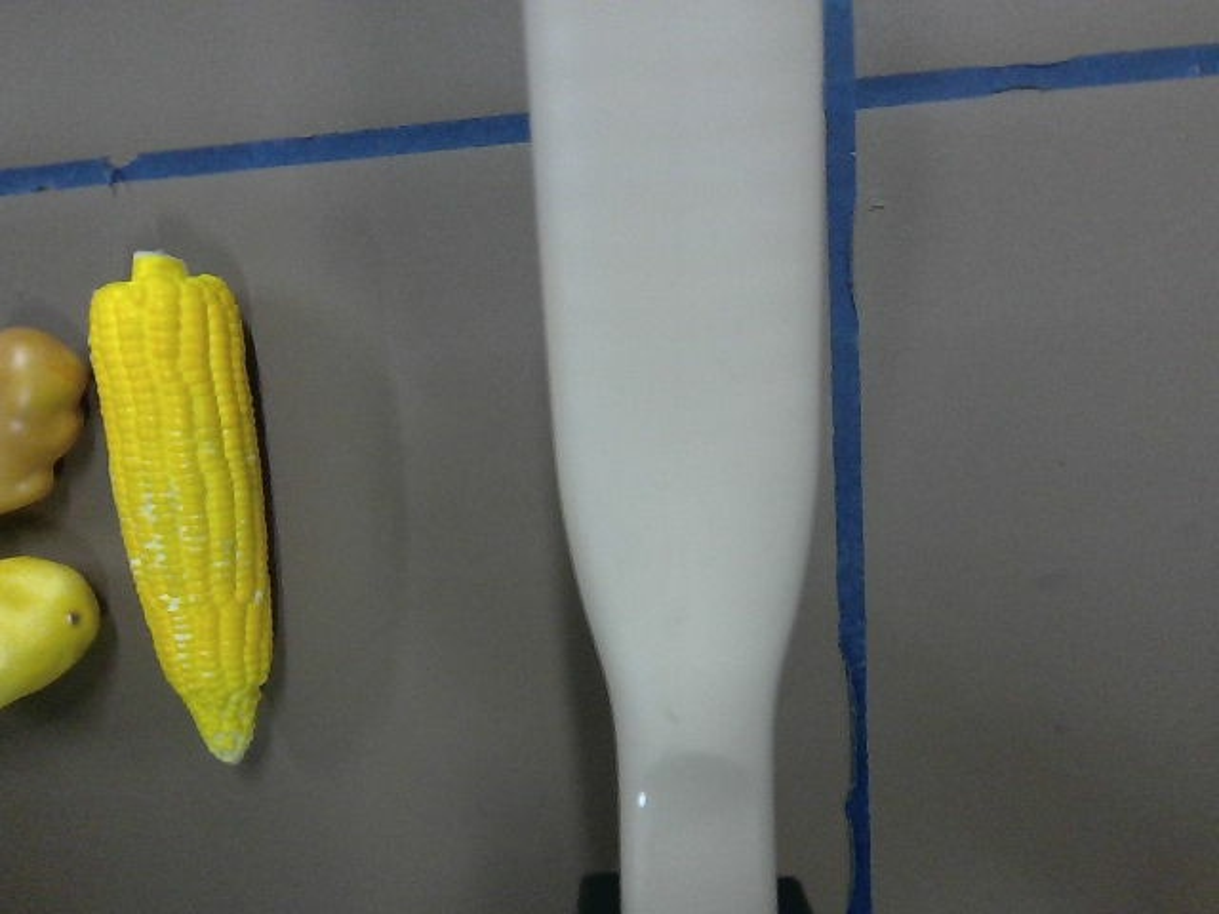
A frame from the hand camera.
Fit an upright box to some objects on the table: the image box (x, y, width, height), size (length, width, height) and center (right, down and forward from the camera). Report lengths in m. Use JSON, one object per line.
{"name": "yellow corn cob", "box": [90, 253, 182, 511], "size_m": [0.185, 0.041, 0.047], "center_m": [-0.147, 0.022, 0.325]}

